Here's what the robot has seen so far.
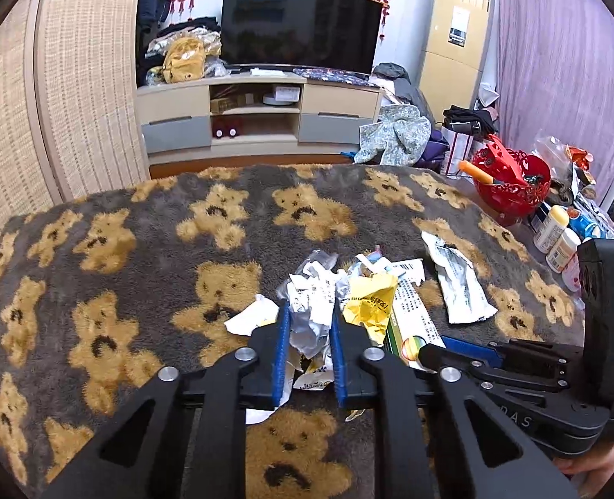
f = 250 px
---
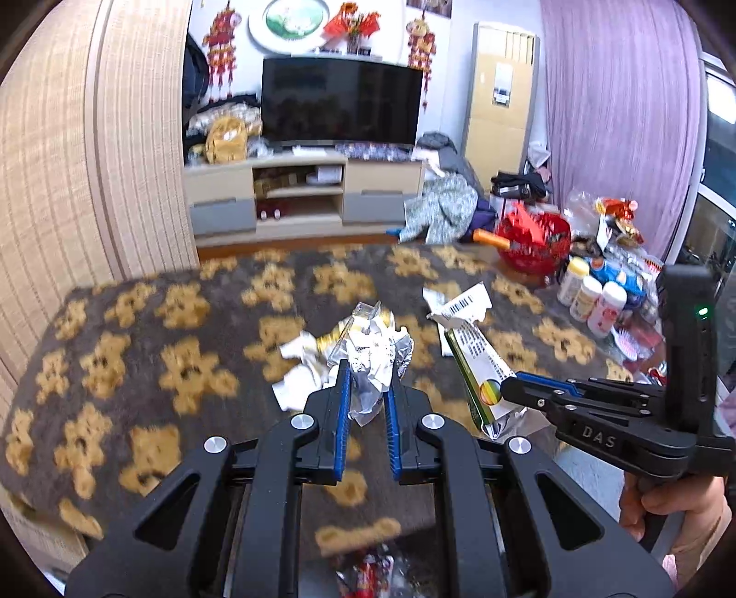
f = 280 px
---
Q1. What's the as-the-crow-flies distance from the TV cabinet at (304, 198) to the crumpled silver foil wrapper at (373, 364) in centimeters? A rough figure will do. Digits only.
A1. 170

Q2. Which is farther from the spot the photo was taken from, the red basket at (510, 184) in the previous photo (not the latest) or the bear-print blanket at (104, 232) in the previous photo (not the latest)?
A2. red basket

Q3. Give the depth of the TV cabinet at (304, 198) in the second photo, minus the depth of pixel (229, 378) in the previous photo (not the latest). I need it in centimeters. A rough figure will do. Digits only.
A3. 157

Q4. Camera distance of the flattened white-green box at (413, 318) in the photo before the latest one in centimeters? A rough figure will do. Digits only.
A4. 18

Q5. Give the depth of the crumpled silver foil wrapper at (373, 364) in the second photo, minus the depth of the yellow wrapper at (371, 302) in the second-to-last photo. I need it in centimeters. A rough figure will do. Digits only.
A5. -7

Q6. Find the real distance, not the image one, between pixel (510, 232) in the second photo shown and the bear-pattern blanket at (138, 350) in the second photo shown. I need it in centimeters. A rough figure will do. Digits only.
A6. 79

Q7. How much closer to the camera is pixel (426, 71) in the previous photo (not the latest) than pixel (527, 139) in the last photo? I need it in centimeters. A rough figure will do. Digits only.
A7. 22

